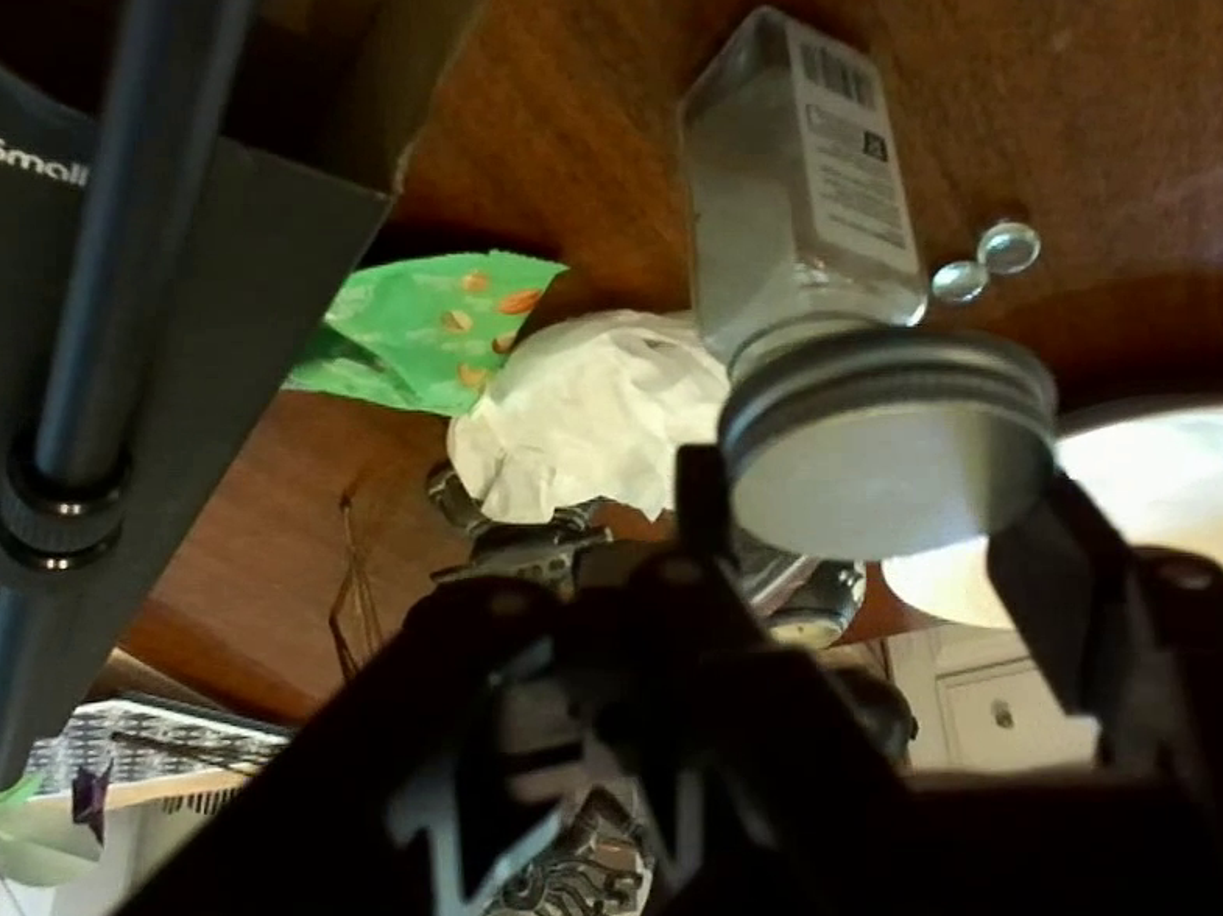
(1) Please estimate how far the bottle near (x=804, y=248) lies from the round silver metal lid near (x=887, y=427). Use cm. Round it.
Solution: 11cm
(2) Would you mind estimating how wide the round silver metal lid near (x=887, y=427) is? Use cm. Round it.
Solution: 4cm
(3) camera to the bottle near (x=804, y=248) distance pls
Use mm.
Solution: 241mm
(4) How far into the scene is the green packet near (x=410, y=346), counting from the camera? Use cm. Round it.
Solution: 36cm
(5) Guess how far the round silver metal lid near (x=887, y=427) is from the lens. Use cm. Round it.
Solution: 14cm
